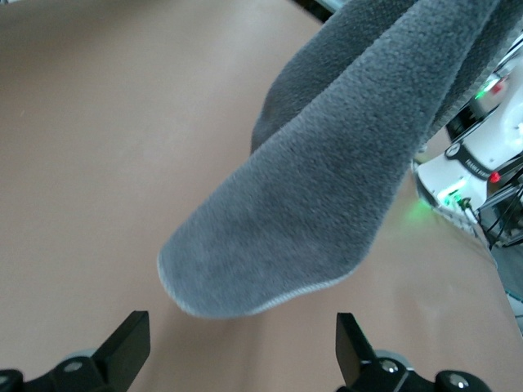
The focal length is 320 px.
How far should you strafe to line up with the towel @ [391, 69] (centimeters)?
6.9 to the right
